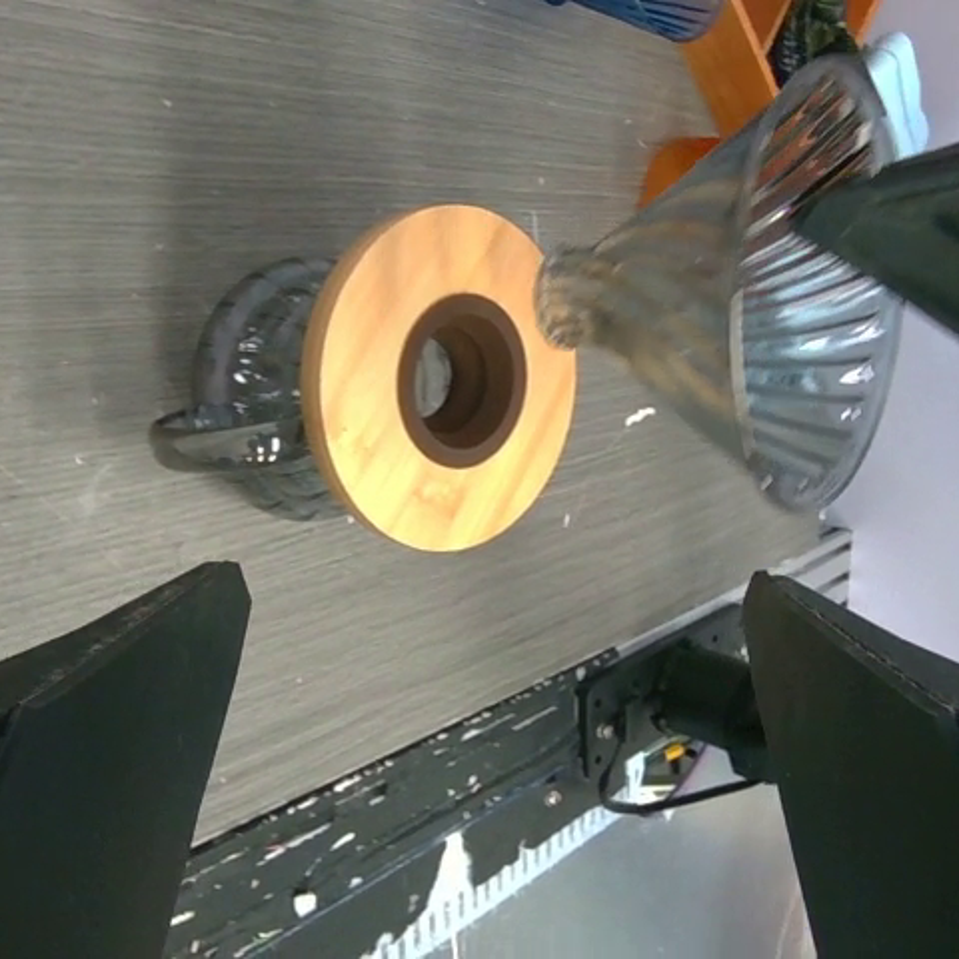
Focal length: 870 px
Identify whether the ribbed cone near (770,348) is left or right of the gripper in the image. right
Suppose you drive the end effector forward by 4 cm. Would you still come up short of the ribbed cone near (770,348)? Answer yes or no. yes
